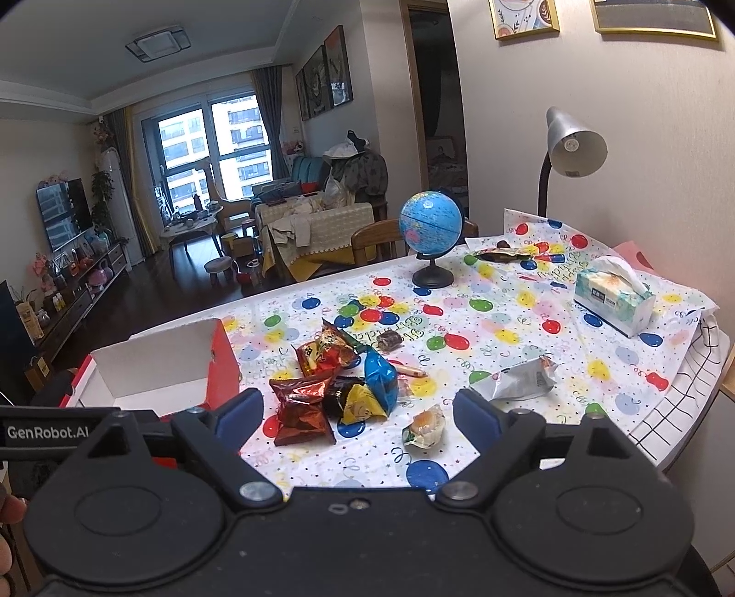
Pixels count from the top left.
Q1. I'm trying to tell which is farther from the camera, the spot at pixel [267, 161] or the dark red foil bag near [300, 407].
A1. the spot at pixel [267, 161]

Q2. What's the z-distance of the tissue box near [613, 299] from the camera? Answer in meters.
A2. 0.503 m

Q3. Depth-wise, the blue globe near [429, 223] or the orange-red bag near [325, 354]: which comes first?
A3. the orange-red bag

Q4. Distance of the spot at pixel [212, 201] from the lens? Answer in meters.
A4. 4.111 m

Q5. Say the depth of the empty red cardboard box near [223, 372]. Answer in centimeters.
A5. 46.0 cm

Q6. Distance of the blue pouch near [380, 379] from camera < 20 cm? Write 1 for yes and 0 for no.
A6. 0

